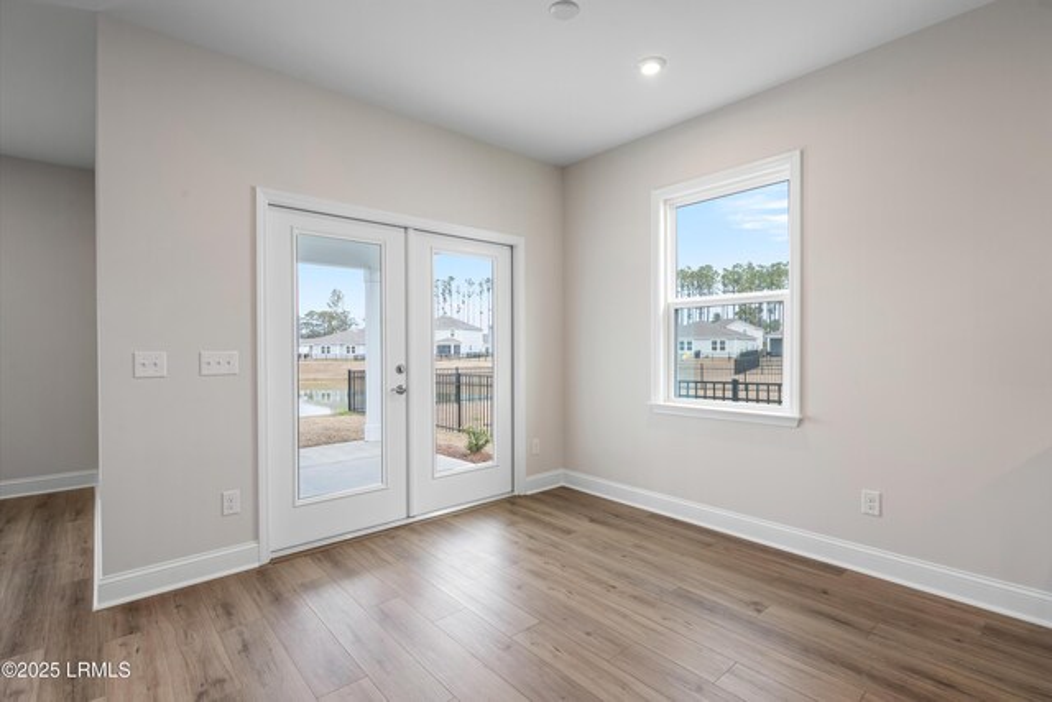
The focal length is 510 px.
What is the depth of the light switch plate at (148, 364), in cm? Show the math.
Edge pixels: (132, 364), (167, 364)
Real span ≈ 17.4 cm
Span in pixels = 167 − 132 = 35 px
Distance = focal length × real span ÷ span in pixels = 510 × 17.4 ÷ 35 = 253.5 cm
